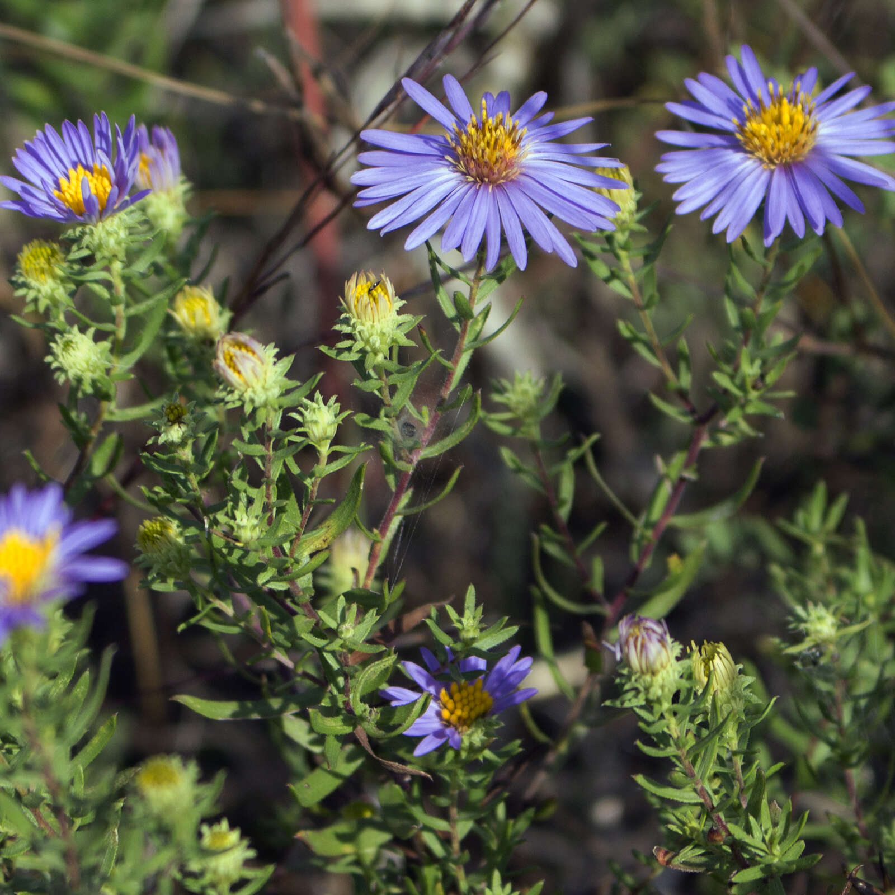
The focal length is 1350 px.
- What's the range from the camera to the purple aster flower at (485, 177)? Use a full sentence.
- The purple aster flower at (485, 177) is at a depth of 0.162 metres.
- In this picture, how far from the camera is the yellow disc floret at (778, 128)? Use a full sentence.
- The yellow disc floret at (778, 128) has a depth from the camera of 0.171 metres.
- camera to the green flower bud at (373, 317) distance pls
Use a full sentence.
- From the viewpoint of this photo, the green flower bud at (373, 317) is 0.149 metres away.
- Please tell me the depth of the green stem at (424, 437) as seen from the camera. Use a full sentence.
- The camera depth at the green stem at (424, 437) is 0.156 metres.
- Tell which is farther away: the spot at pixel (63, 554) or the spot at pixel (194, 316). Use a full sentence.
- Given the spot at pixel (63, 554) and the spot at pixel (194, 316), the farther one from the lens is the spot at pixel (194, 316).
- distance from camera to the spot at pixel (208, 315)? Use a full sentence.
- In camera coordinates, the spot at pixel (208, 315) has a depth of 0.170 metres.
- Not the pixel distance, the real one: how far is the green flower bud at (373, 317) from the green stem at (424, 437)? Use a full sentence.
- In the real scene, the green flower bud at (373, 317) and the green stem at (424, 437) are separated by 0.016 metres, point to point.
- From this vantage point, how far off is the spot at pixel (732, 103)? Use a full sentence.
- The estimated depth of the spot at pixel (732, 103) from the camera is 0.182 metres.
